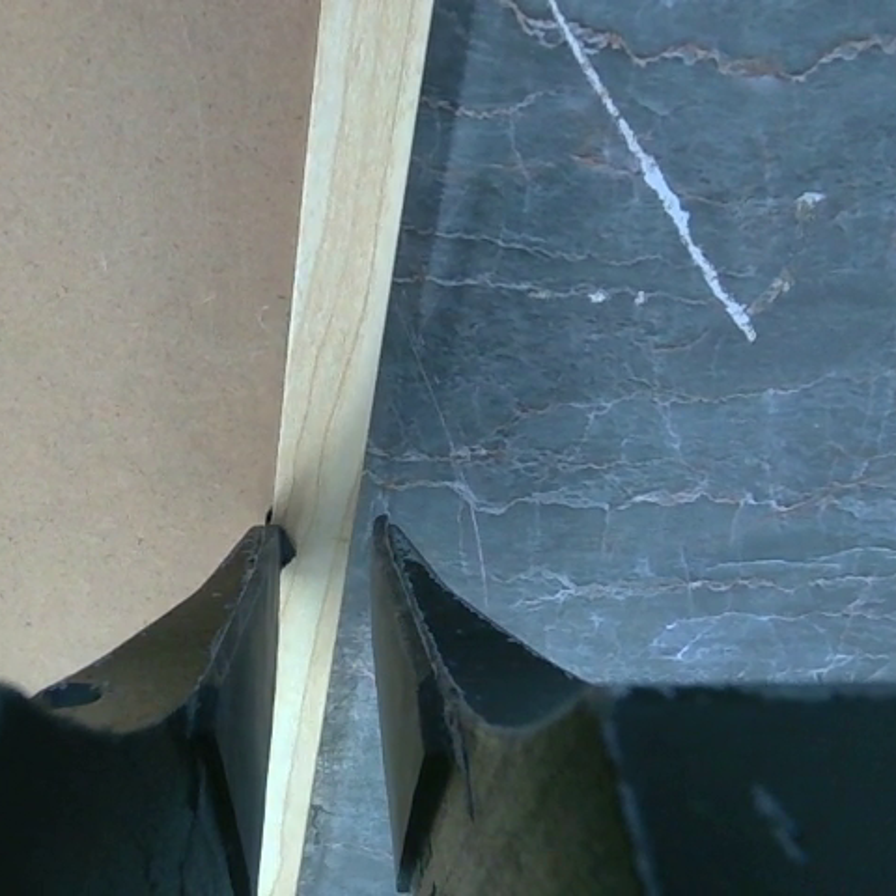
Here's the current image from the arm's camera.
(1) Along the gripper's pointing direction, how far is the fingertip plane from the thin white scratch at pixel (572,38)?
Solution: 4.2 centimeters
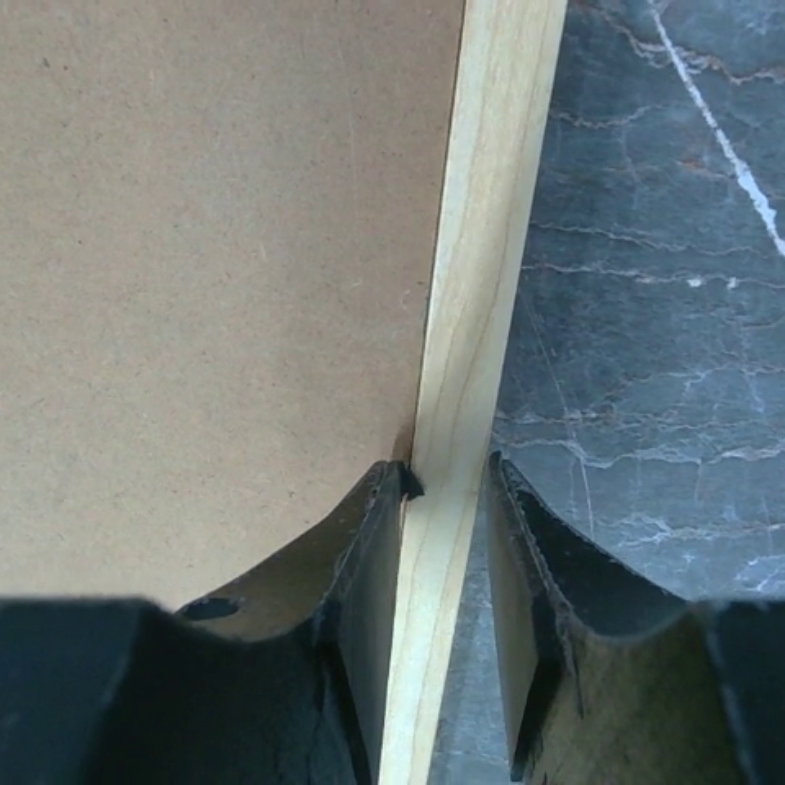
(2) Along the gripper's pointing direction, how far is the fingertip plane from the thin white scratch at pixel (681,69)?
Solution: 3.9 centimeters
